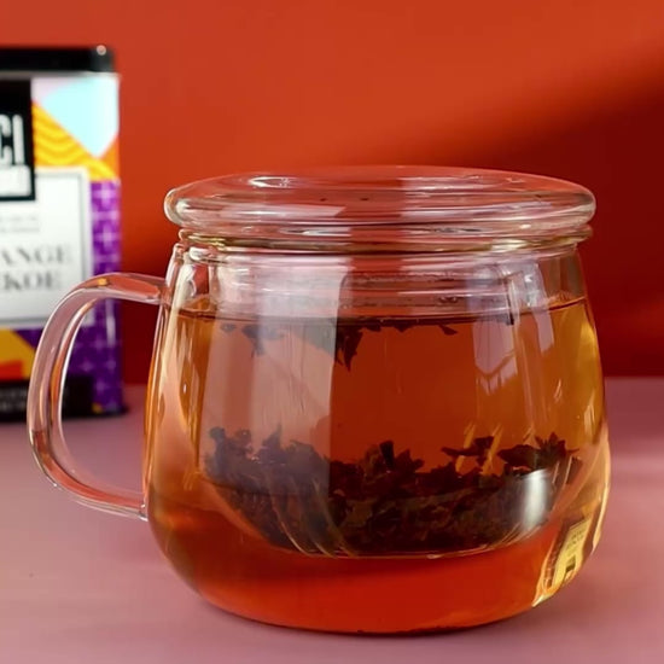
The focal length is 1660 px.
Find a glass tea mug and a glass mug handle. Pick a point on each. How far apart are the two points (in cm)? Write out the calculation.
Glass tea mug: at (362, 399), depth ≈ 34.5 cm
Glass mug handle: at (53, 389), depth ≈ 38.7 cm
Gap in the image plane ≈ 7.1 cm
Depth gap = 38.7 − 34.5 = 4.2 cm
Total distance = √(gap in the image plane² + depth gap²) = √(7.1² + 4.2²) = 8.2 cm
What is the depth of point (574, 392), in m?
0.36
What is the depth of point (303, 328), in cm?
34.9
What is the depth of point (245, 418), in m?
0.35
